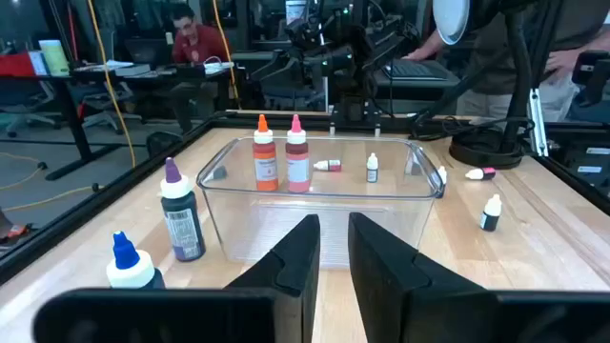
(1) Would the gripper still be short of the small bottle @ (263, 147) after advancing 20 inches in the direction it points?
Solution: Nope
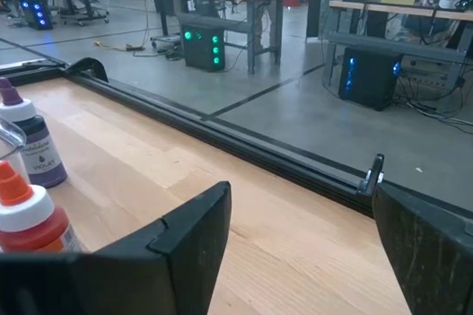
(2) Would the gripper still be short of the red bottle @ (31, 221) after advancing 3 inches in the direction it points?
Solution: Nope
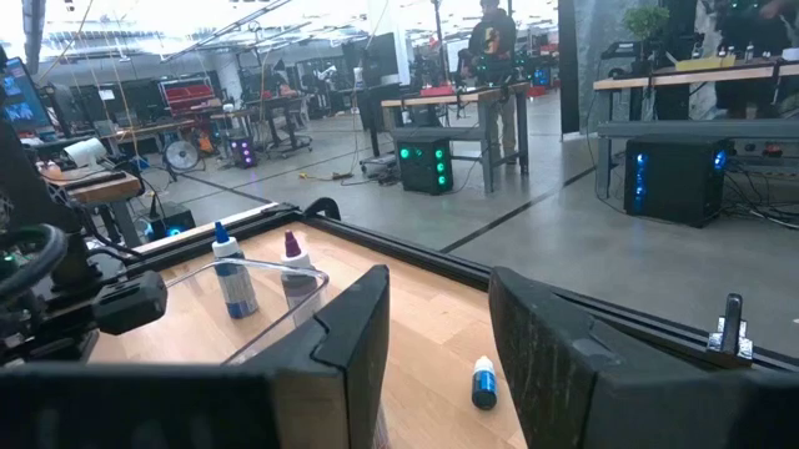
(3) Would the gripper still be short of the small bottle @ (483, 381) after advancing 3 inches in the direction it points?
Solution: Yep
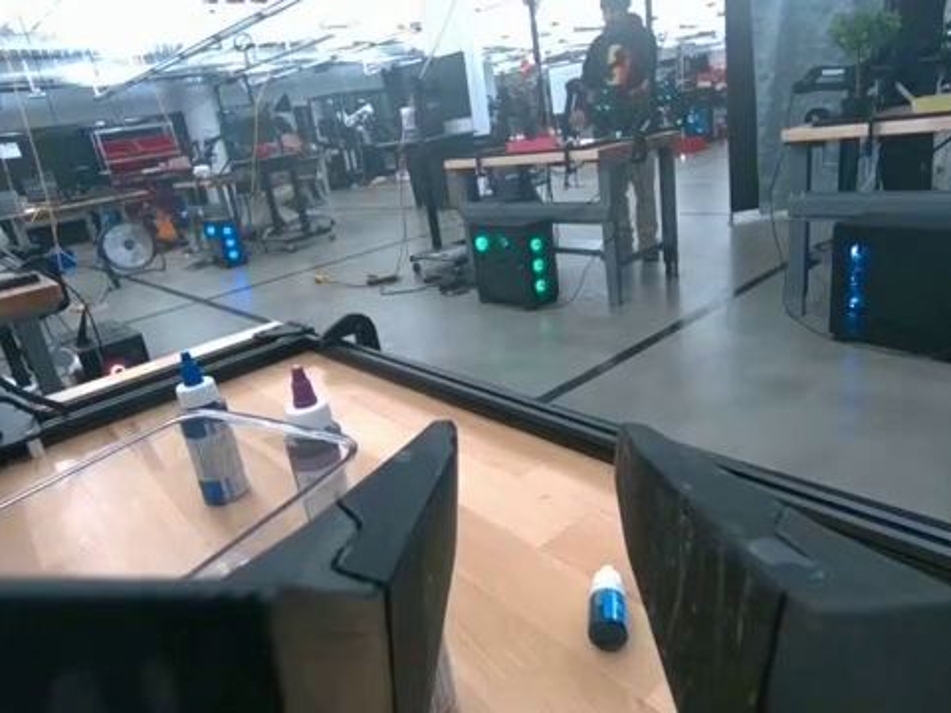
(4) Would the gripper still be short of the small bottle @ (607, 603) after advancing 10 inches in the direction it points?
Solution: Nope
